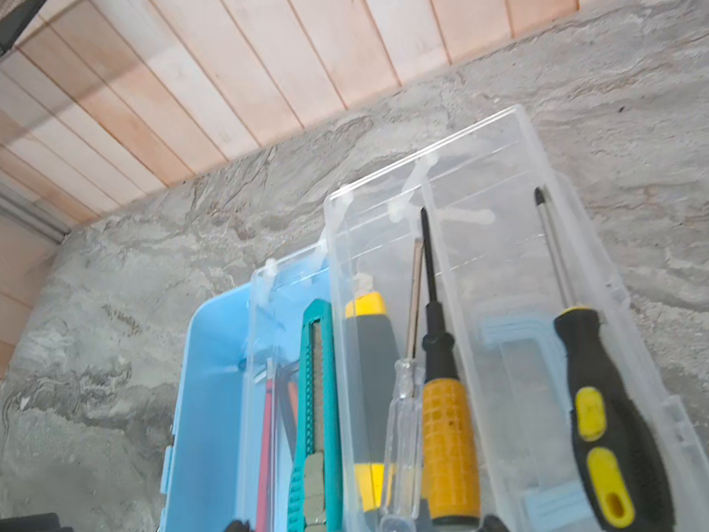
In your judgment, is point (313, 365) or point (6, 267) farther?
point (6, 267)

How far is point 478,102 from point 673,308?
0.862 feet

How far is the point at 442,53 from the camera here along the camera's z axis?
0.521 m

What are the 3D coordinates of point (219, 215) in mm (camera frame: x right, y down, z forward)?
(-182, -61, 581)

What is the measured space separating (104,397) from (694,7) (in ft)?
2.296

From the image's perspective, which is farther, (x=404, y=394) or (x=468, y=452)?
(x=404, y=394)

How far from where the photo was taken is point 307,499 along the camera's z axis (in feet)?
0.748

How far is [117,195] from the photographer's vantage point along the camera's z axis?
763 mm

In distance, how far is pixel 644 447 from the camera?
0.454 ft

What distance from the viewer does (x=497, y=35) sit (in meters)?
0.499

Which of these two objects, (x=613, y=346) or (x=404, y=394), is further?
(x=404, y=394)

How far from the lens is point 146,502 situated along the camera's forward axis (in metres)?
0.399

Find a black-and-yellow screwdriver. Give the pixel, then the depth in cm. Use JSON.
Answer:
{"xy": [608, 427], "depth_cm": 14.4}

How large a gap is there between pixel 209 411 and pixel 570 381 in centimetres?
29.9

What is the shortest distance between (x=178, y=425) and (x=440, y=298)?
23.7 centimetres

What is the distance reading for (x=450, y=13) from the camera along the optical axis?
0.487 metres

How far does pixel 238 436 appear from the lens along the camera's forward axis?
0.381 metres

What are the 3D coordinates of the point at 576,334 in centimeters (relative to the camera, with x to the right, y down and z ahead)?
(9.1, 2.7, 17.3)
